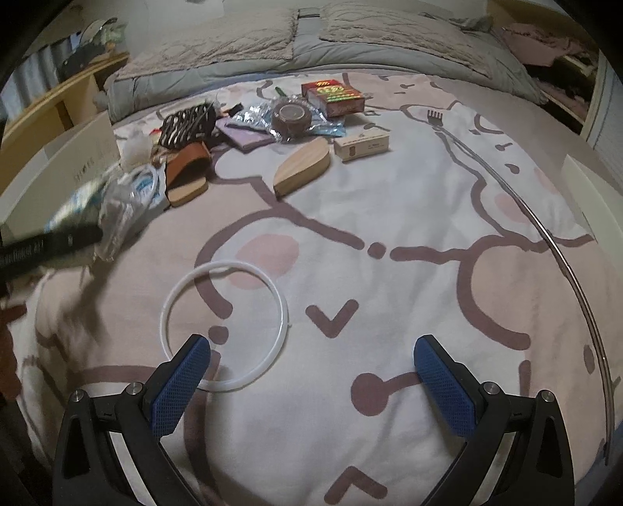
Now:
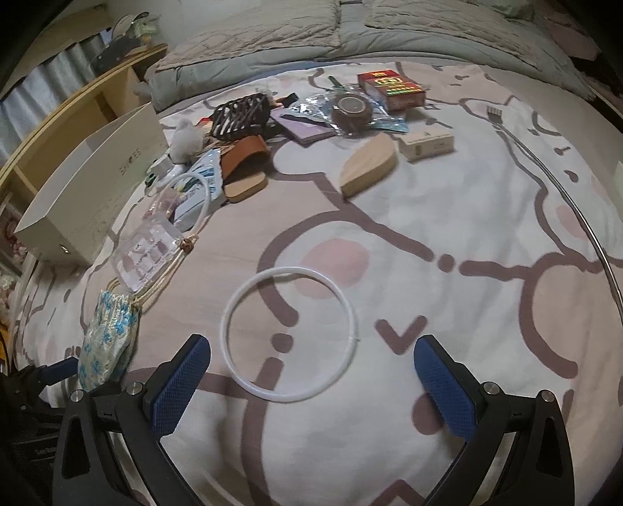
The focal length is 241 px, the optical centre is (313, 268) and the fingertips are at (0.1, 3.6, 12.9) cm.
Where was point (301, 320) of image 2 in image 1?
[235, 311]
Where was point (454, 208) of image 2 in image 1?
[386, 201]
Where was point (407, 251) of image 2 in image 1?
[338, 241]
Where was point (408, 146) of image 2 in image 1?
[342, 147]
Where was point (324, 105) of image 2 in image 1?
[266, 114]
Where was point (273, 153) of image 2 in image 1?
[215, 160]
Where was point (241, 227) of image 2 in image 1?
[181, 229]
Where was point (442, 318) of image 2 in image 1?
[374, 301]
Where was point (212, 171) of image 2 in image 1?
[156, 178]
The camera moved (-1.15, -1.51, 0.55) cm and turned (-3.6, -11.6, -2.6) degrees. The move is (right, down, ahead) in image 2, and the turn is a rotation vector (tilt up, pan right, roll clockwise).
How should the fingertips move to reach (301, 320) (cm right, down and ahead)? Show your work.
Match in image 1: (235, 311)
Lens distortion: small
With the camera's turn undone = (235, 311) rotated by (3.6, 11.6, 2.6) degrees = (285, 292)
Disparity in y = 292 - 320 = -28 px
Pixels from centre = 292 - 268 = 24 px
Depth = (focal length * move down - pixels from centre * move ahead) / disparity = (241 * (-1.51) - 24 * 0.55) / (-28) = (-363.91 - 13.2) / (-28) = -377.11 / (-28) = 13.5 cm
Right of the camera = (x - centre x) * depth / focal length = (301 - 313) * 13.5 / 241 = -0.7 cm
Down from the camera = (y - centre y) * depth / focal length = (320 - 268) * 13.5 / 241 = 2.9 cm
Offset = (right, down, depth) - fingertips = (-0.7, 2.9, 13.5) - (0.1, 3.6, 12.9) = (-0.8, -0.7, 0.6) cm
Between the fingers? maybe
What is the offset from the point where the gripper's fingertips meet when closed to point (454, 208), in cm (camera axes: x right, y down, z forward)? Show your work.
Match in image 1: (386, 201)
Lens distortion: too large to triangulate
Estimated depth ≈ 15.5 cm
Right of the camera ≈ 10.6 cm
Down from the camera ≈ -4.5 cm
Offset = (right, down, depth) - fingertips = (10.6, -4.5, 15.5) - (0.1, 3.6, 12.9) = (10.5, -8.1, 2.6) cm
Between the fingers? no
